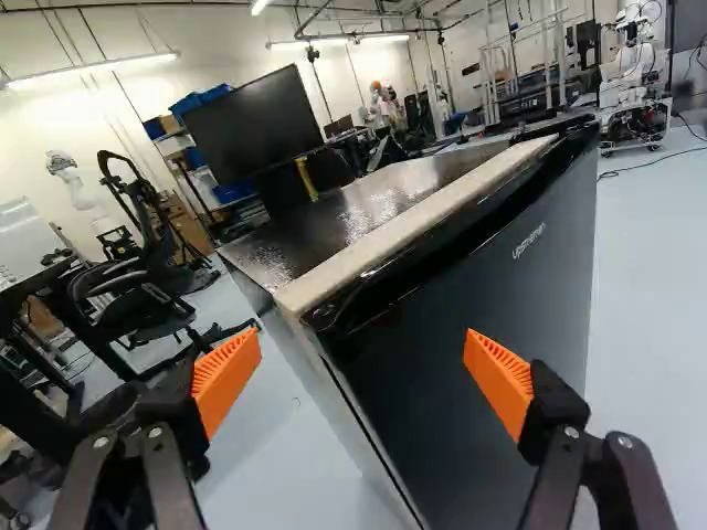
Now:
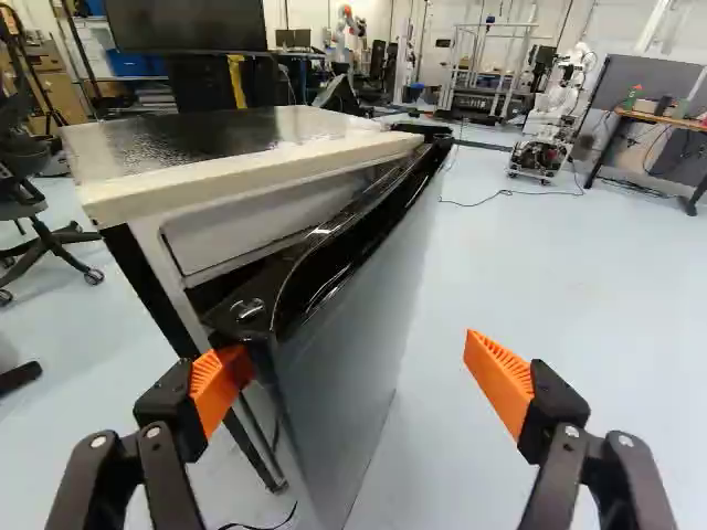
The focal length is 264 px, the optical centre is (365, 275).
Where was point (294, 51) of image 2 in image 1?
[342, 136]
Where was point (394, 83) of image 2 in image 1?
[433, 123]
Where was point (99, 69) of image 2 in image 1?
[210, 203]
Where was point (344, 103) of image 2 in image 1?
[393, 158]
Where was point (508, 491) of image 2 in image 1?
out of view
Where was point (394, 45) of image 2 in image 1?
[424, 93]
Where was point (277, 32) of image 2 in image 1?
[325, 128]
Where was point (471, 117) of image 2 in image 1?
[525, 119]
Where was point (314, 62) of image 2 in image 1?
[359, 137]
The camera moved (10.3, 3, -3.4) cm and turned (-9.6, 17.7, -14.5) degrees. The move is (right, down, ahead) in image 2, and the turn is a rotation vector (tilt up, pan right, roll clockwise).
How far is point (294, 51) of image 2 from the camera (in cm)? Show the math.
Match in image 1: (342, 136)
Lens distortion: small
With the camera's turn undone = (342, 136) rotated by (9.6, -17.7, 14.5) degrees = (298, 50)
Parallax in x = 298 − 294 = 4 px, too small to triangulate
Estimated depth ≈ 531.3 cm
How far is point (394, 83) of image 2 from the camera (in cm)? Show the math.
Match in image 1: (433, 123)
Lens distortion: small
With the camera's turn undone = (433, 123) rotated by (9.6, -17.7, 14.5) degrees = (397, 82)
Parallax in x = 397 − 394 = 3 px, too small to triangulate
Estimated depth ≈ 802.6 cm
